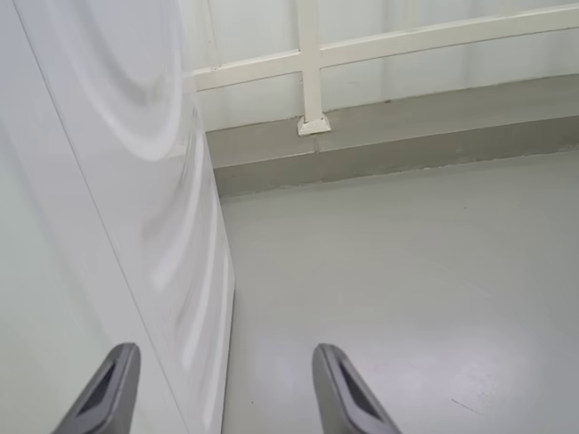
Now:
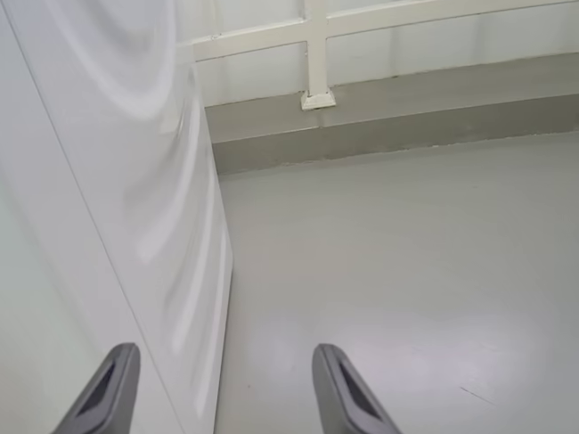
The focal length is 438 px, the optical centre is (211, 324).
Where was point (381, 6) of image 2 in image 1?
[373, 38]
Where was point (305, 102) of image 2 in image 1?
[301, 128]
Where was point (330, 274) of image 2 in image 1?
[328, 292]
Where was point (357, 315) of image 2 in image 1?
[355, 332]
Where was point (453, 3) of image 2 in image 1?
[441, 33]
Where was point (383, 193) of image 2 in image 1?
[378, 214]
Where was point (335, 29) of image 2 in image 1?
[329, 60]
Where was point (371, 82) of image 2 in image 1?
[365, 107]
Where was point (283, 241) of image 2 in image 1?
[283, 261]
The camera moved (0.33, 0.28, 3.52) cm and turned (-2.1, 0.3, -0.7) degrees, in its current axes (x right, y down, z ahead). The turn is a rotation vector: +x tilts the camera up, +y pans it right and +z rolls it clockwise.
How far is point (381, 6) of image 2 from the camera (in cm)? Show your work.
Match in image 1: (373, 38)
Lens distortion: too large to triangulate
Estimated depth ≈ 93.0 cm
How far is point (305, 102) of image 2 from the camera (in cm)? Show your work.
Match in image 1: (301, 128)
Lens distortion: small
With the camera's turn undone = (301, 128) rotated by (2.1, -0.3, 0.7) degrees = (303, 110)
Parallax in y = 110 - 102 = 8 px, too small to triangulate
Estimated depth ≈ 104.5 cm
